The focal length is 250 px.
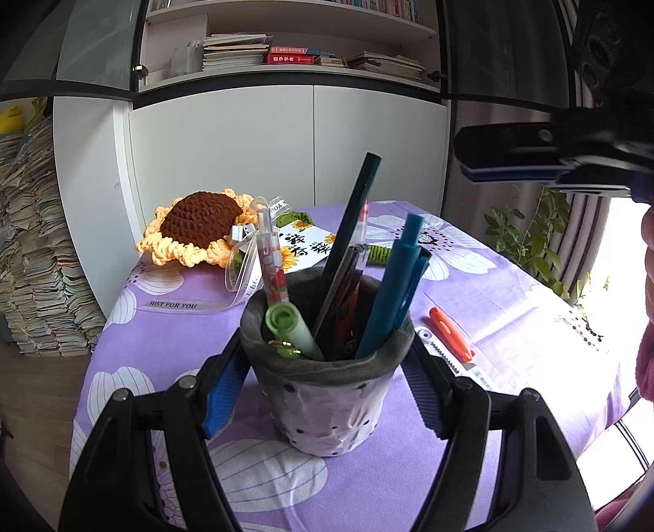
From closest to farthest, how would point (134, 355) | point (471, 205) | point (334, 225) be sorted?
1. point (134, 355)
2. point (334, 225)
3. point (471, 205)

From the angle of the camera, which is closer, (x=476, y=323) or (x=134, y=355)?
(x=134, y=355)

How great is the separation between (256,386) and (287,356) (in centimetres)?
10.4

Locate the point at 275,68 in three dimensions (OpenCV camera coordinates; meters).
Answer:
(-0.139, -0.533, 0.514)

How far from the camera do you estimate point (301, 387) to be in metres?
0.076

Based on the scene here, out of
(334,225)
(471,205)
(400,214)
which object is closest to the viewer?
(334,225)

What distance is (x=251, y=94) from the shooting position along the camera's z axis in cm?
52.1

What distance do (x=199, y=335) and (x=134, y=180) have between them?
1.890ft

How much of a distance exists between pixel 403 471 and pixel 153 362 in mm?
216

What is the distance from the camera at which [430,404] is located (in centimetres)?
7.3

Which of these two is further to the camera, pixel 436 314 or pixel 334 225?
pixel 334 225

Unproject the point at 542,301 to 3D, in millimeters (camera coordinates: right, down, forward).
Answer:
(289, 47, 243)

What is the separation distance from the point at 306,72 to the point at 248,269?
24.76 inches

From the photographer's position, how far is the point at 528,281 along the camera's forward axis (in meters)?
0.284

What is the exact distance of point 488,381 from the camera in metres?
0.155

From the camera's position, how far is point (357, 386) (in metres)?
0.075

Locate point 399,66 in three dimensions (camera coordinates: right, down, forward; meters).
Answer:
(0.269, -0.749, 0.697)

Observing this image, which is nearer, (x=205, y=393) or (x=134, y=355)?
(x=205, y=393)

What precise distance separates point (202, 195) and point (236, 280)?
16.6 cm

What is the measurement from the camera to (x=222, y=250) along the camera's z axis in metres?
0.300

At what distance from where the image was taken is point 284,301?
101 mm

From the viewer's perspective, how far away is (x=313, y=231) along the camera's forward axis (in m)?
0.336

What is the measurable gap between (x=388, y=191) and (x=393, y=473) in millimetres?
816
